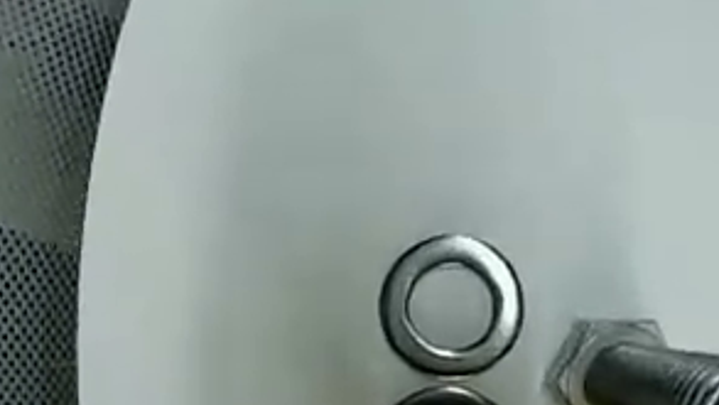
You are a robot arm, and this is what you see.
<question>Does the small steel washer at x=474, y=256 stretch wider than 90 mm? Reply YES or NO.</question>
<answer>NO</answer>
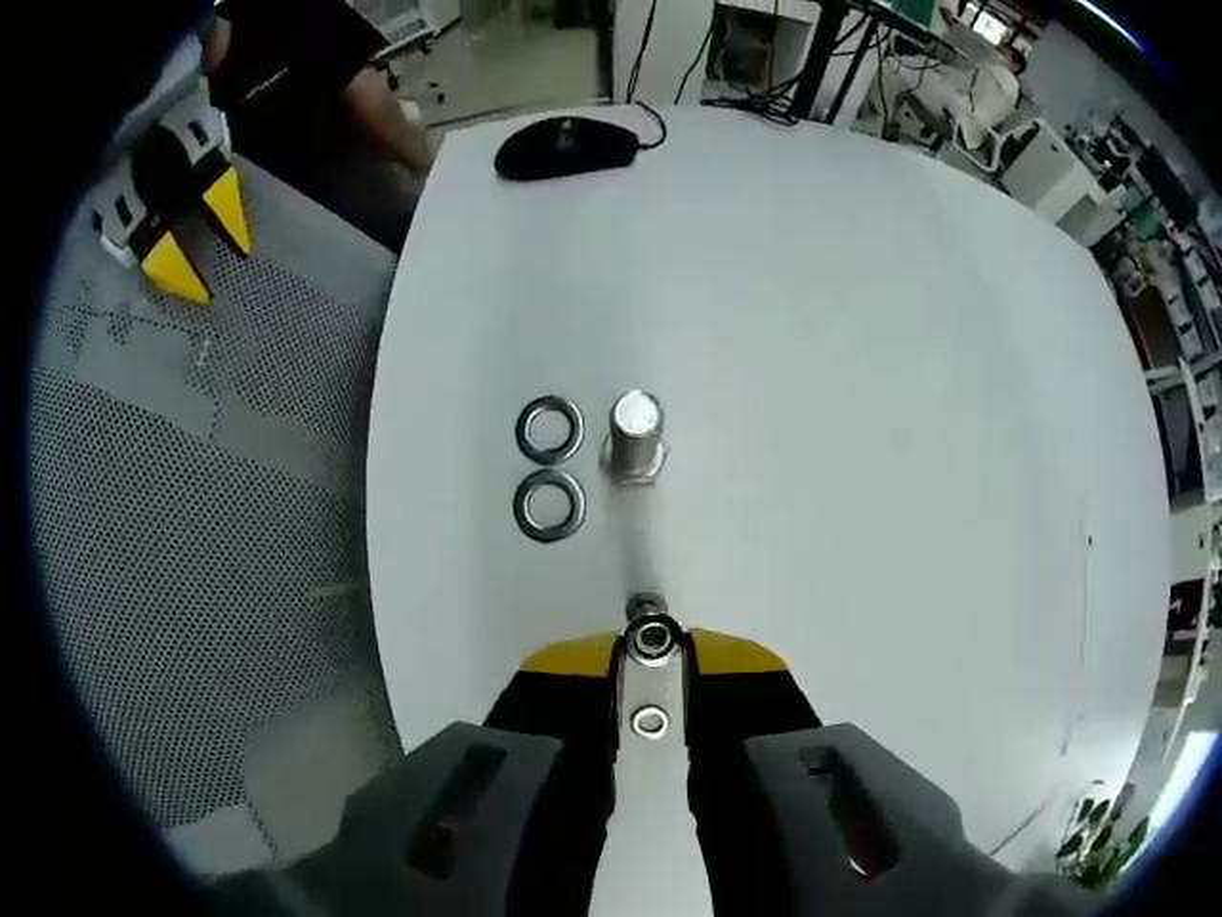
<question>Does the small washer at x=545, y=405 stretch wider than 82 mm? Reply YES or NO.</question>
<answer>NO</answer>
